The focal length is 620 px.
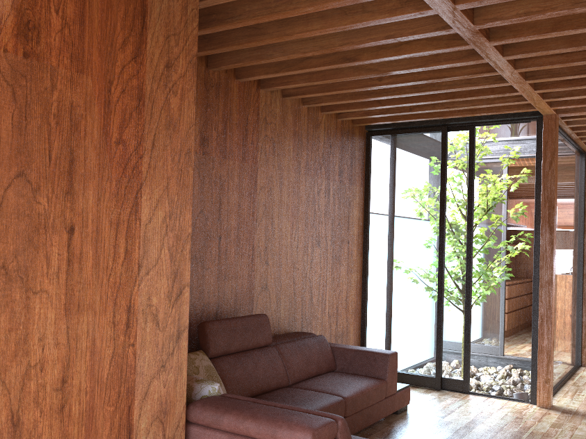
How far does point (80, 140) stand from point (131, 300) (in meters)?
0.59

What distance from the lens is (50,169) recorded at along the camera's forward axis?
1949 mm

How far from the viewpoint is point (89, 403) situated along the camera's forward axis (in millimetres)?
2072

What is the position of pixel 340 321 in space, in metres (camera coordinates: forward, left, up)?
(5.33, -0.42, -0.89)

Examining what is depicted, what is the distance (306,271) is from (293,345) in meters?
0.83

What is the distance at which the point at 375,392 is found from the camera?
4.05 m

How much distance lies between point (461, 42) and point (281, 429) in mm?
2191

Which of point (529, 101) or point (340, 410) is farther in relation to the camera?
point (529, 101)

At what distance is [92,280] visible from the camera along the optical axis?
2.08 meters

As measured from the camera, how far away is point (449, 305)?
5272 millimetres

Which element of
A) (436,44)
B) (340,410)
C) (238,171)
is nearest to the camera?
(436,44)

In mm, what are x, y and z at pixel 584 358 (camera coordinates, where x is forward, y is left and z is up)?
(6499, -3106, -1486)

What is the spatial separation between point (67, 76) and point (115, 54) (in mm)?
231

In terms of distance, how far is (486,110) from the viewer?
485 centimetres

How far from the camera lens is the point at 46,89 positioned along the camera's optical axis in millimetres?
1936

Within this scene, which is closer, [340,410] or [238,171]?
[340,410]

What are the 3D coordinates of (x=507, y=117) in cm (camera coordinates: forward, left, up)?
(501, -175, 83)

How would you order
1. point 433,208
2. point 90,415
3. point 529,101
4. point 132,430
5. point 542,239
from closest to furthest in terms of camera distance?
1. point 90,415
2. point 132,430
3. point 529,101
4. point 542,239
5. point 433,208

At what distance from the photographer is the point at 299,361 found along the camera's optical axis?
13.5ft

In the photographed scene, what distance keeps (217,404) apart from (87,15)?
5.06 ft

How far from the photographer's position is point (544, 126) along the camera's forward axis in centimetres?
485

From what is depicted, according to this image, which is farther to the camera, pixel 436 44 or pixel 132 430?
pixel 436 44

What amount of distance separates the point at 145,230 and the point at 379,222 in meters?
3.59
